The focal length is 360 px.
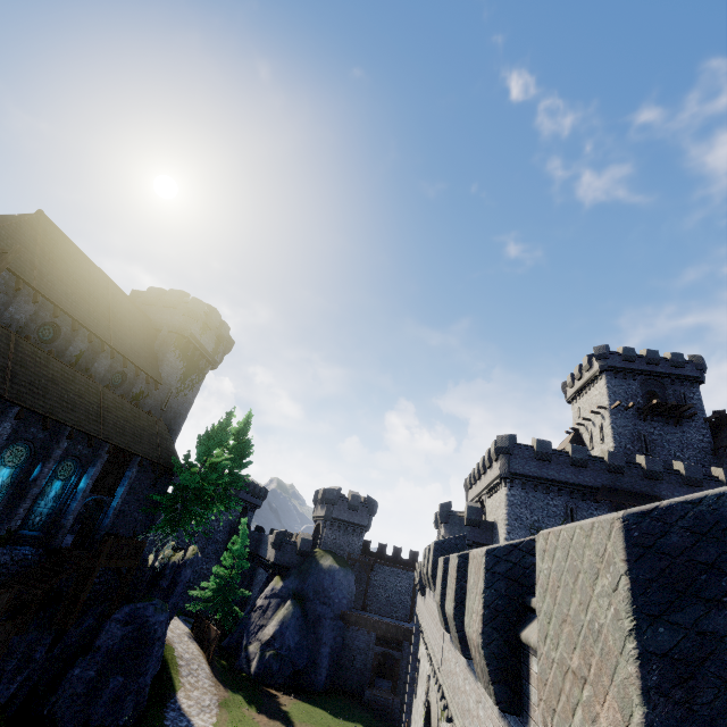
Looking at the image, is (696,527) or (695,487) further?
(695,487)

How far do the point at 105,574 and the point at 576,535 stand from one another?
2968 centimetres

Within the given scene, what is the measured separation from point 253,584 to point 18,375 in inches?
1604

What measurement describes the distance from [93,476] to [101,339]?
28.5 feet

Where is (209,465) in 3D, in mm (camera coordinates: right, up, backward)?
(-12114, -8002, -28609)

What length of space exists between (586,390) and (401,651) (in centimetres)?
3698

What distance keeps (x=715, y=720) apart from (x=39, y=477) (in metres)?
24.6

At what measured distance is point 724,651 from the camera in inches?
62.8

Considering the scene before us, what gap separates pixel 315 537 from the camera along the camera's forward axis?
45406 mm

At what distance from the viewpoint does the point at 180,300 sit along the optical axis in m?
33.0

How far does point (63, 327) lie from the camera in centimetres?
2175

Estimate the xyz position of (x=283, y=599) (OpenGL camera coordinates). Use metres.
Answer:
(-7.99, -23.53, -36.28)

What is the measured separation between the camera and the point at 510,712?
178 inches

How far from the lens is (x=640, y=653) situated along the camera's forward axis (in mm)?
1627

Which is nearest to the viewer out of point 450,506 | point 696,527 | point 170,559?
point 696,527

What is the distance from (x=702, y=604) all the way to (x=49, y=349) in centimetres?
2785

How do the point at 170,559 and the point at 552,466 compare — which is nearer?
the point at 170,559

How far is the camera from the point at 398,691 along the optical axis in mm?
32469

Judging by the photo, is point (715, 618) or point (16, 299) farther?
point (16, 299)

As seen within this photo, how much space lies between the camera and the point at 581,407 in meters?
48.1

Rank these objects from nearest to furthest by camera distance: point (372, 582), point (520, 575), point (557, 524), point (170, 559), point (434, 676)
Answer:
point (520, 575)
point (434, 676)
point (170, 559)
point (557, 524)
point (372, 582)

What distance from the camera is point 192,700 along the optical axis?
80.8 ft

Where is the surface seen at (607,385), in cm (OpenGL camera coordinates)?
(2836, -258, -4231)
